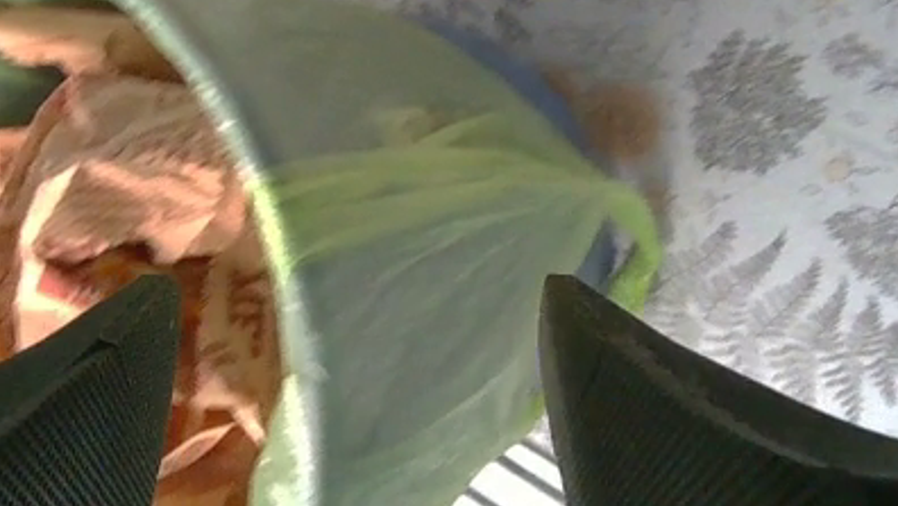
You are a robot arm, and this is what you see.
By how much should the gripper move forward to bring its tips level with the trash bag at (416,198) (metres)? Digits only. 0.063
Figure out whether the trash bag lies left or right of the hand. right
